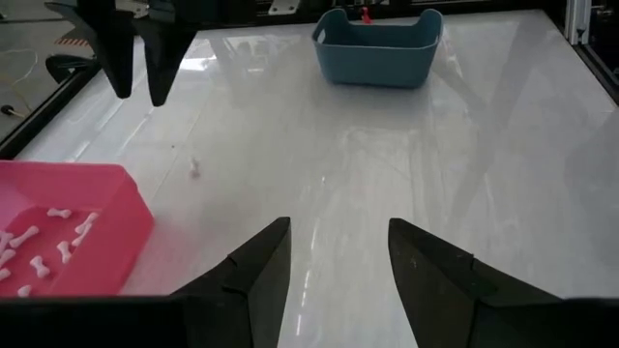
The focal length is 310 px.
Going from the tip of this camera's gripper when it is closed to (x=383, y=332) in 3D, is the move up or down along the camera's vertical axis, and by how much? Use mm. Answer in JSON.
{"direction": "down", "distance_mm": 92}

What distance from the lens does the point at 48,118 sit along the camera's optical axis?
443 mm

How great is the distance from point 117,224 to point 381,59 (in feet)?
1.04

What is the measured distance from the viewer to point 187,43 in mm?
261

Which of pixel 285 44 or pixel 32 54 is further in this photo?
pixel 32 54

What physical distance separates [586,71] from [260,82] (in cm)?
41.4

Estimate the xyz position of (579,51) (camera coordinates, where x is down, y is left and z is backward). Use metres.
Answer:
(-0.164, -0.349, -0.405)

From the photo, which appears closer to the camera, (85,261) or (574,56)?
(85,261)

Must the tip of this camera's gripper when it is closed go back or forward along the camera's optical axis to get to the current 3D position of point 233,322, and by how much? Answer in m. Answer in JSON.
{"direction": "back", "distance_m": 0.059}

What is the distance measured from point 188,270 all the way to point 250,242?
0.22m

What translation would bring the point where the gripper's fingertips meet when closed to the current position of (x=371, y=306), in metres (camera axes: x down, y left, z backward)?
(0.079, -0.035, -0.125)

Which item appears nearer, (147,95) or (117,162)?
(117,162)

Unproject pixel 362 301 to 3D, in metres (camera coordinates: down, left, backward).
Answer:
(0.095, -0.038, -0.239)

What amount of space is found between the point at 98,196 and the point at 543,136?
1.487ft

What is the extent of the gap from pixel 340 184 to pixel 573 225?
0.20 meters

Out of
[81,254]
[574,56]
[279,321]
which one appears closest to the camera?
[279,321]

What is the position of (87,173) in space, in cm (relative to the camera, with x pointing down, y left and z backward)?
(-0.3, 20.2, -27.9)

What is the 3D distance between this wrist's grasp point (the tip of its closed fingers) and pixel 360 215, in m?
0.18

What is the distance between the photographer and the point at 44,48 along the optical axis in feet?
8.75

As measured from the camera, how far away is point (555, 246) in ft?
0.81

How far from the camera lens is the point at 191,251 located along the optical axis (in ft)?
0.93

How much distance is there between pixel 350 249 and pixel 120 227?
194 mm

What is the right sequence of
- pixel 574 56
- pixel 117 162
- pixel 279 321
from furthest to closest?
1. pixel 574 56
2. pixel 117 162
3. pixel 279 321

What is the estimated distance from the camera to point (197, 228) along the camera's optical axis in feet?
0.98

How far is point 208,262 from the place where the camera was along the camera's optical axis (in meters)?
0.28

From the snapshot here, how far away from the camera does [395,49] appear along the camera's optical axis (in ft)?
1.15

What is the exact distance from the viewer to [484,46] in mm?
435
